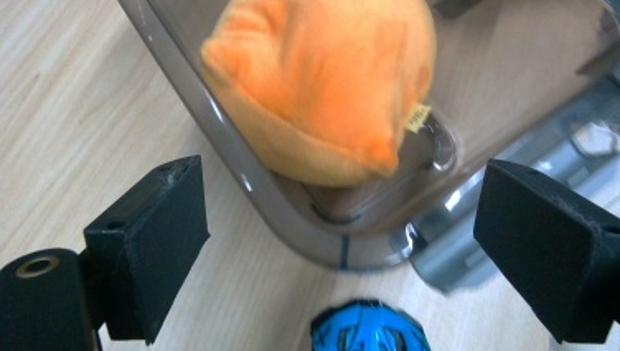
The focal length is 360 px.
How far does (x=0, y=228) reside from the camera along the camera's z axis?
246 mm

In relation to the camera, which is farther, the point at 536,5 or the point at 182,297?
the point at 536,5

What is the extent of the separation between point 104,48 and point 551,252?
332 mm

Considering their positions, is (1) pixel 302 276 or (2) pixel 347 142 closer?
(2) pixel 347 142

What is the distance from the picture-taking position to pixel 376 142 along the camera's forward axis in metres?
0.173

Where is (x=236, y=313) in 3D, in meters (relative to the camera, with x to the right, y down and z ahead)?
(-0.046, 0.086, 0.225)

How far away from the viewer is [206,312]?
22.6 cm

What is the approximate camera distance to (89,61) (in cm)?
28.7

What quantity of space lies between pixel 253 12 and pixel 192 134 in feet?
0.379

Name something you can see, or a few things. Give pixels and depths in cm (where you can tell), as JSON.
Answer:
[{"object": "clear grey plastic bin", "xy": [289, 205]}, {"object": "blue toy car", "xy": [371, 335], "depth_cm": 19.9}, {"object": "orange plush toy", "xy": [322, 74], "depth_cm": 17.0}]

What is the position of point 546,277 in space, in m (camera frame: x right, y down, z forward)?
(0.049, 0.021, 0.074)

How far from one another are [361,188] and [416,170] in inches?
1.61

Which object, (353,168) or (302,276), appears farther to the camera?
(302,276)

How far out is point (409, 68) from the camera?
0.179m

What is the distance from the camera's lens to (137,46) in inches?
11.44

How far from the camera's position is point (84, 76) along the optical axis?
283 mm

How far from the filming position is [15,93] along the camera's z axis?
0.918 ft

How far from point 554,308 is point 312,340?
154 mm
